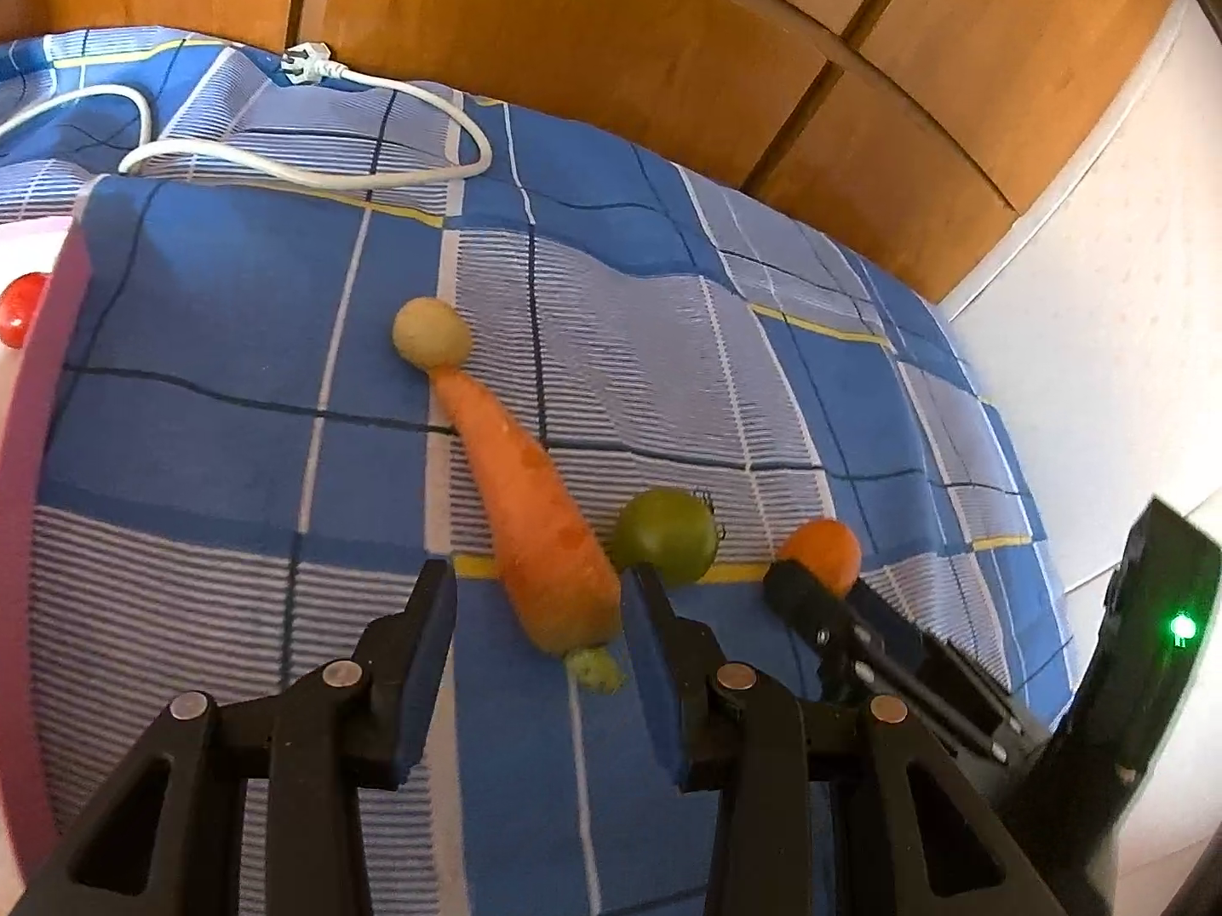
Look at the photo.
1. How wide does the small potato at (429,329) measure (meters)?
0.026 meters
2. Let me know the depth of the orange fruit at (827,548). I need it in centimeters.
16.8 centimeters
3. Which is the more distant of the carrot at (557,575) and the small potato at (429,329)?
the small potato
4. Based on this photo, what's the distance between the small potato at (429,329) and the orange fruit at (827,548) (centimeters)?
16.1 centimeters
